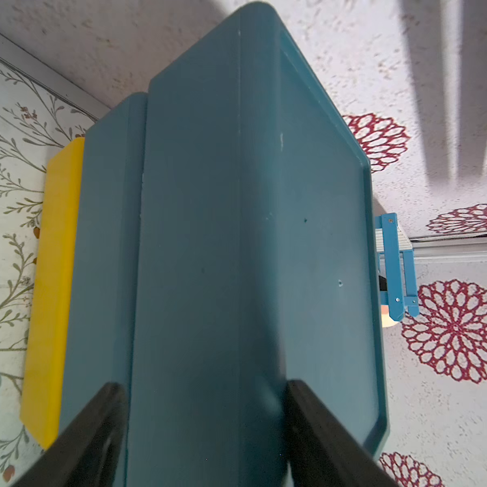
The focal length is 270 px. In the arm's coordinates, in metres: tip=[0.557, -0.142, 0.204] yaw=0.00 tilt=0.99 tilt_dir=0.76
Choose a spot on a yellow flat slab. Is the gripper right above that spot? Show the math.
Yellow flat slab: at (54, 296)
Where the gripper would land: (210, 394)
Gap right in the image ≈ -0.006 m
Gap up in the image ≈ 0.029 m
Image right, in the arm's axes = (cos(yaw), sin(yaw)) = (cos(0.00), sin(0.00)) = (1.000, 0.000)
Image up, in the arm's axes = (-sin(yaw), cos(yaw)) = (0.000, 1.000)
Move = gap right × image right + gap up × image up = -0.006 × (1.000, 0.000) + 0.029 × (0.000, 1.000) = (-0.006, 0.029) m
New position = tip + move = (0.557, -0.142) + (-0.006, 0.029) = (0.551, -0.113) m
Distance to move = √((-0.006)² + 0.029²) = 0.030 m
Lined up (within 0.02 m)? 0.030 ≥ 0.02, so no
